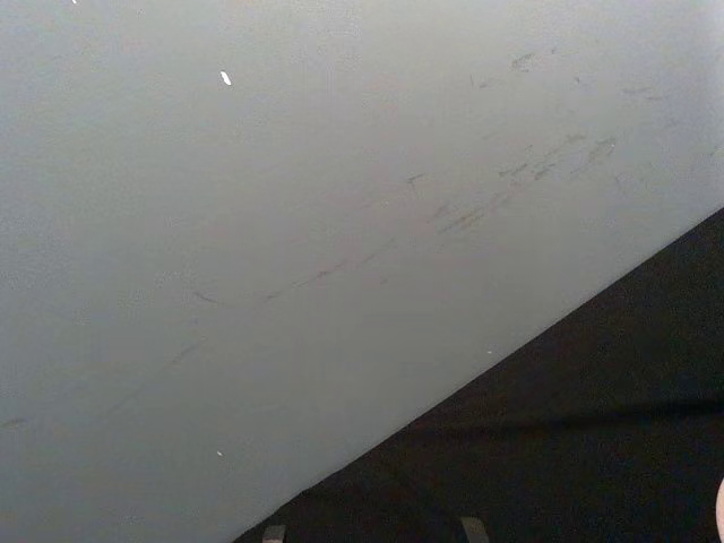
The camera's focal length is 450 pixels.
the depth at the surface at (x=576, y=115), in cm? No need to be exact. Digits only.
47
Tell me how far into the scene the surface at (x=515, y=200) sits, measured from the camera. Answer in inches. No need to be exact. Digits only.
18
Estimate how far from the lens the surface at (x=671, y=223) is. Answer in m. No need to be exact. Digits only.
0.55
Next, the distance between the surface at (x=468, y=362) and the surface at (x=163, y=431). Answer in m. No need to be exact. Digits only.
0.30
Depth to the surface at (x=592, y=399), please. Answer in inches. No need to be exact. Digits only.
14
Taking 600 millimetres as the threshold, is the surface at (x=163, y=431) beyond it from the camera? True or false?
False
